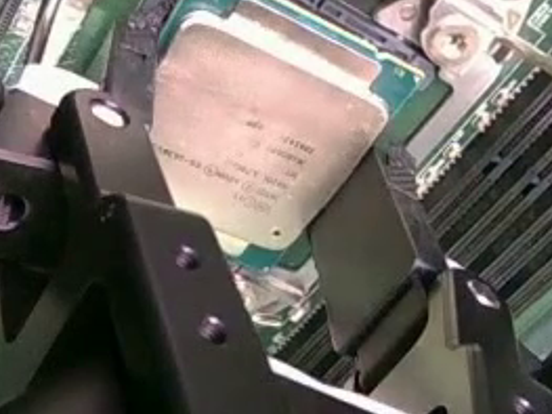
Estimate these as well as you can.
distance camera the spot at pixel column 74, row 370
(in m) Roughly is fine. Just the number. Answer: 0.08
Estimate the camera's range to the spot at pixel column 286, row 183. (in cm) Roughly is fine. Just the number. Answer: 15
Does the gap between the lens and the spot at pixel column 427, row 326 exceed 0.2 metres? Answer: No.
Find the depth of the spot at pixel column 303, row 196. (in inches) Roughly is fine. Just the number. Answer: 6
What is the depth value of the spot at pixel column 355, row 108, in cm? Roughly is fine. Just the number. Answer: 15
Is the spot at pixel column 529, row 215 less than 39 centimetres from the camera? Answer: Yes.
